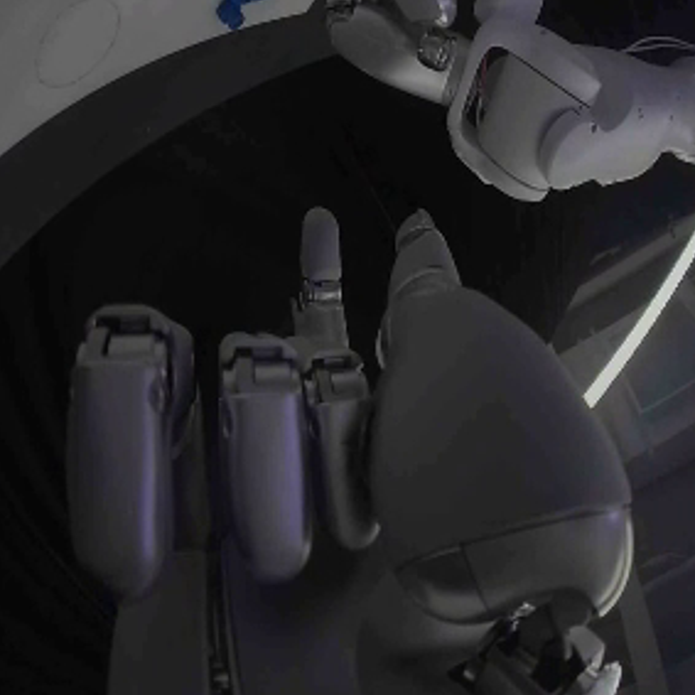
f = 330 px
What distance separates the spot at <126, 133> from the camera? Answer: 288mm
what depth is the spot at <666, 416> at Answer: 1620mm
Quick sanity check: the spot at <217, 62> more than 500mm out from the camera? Yes or no? Answer: No
Depth estimate for the spot at <602, 381>, please. Answer: 1513mm
What's the distance to the spot at <195, 55> from the camera position? Answer: 269mm
Say how much deeper the spot at <163, 101> sits than the spot at <214, 11>. Answer: 76mm
Find the real distance, not the image one, between the spot at <666, 416> and the spot at <217, 62>. Answer: 2799mm
What's the as-the-crow-flies distance from the spot at <195, 55> to the spot at <214, 11>? Answer: 60mm
